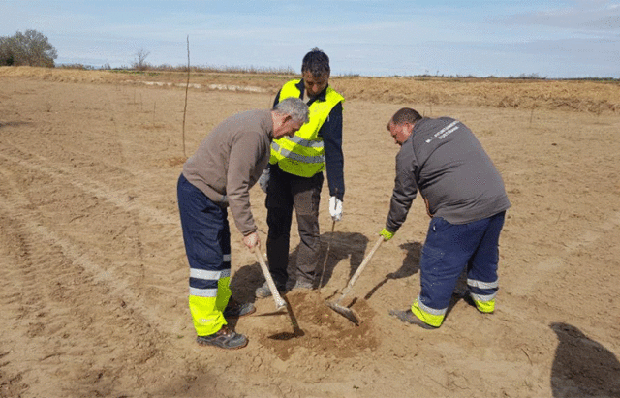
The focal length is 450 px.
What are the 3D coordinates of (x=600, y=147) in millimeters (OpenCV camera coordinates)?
(7042, -1246, 10953)

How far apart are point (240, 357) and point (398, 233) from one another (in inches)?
131

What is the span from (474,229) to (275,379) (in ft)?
6.34

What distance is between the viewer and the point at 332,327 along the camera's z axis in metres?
3.90

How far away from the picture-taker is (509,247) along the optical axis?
18.8 ft

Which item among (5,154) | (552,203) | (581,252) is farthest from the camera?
(5,154)

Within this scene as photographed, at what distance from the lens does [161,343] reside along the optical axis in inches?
141

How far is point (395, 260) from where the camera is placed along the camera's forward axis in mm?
5367

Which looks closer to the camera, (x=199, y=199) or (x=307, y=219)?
(x=199, y=199)

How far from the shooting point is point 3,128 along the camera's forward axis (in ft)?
37.6

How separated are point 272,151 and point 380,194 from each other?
425 centimetres

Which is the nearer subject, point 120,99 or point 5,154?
point 5,154

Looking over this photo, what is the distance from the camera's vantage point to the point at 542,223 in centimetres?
653

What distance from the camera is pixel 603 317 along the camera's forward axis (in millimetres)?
4184

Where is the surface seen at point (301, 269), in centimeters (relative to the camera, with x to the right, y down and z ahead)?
(-8, 68, 434)

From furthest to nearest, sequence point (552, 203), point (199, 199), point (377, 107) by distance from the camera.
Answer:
point (377, 107)
point (552, 203)
point (199, 199)

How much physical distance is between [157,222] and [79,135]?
672cm

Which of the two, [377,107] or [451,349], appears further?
[377,107]

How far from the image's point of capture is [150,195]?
23.7 ft

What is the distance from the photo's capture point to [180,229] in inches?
233

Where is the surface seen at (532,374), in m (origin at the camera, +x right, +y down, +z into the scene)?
(1.67, 1.32, 3.39)

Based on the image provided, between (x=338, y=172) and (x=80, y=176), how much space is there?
5778 millimetres

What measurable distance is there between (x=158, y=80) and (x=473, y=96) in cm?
2382
